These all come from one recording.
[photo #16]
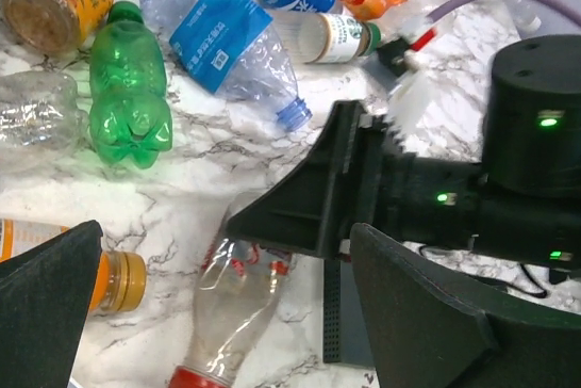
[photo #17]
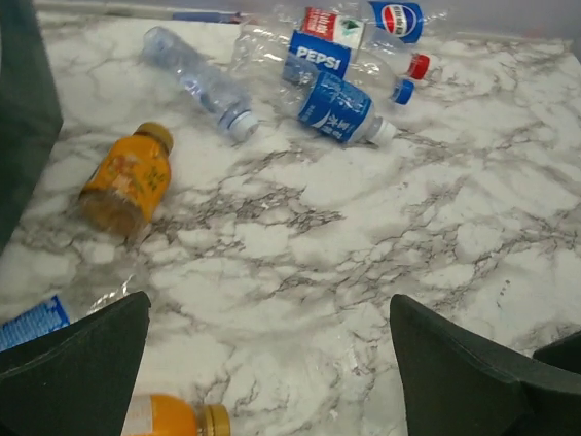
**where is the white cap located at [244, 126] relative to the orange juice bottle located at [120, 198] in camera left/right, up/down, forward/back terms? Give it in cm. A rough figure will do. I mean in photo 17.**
right: 9; up: 9; forward: 11

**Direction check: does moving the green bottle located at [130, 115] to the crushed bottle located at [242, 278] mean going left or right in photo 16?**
right

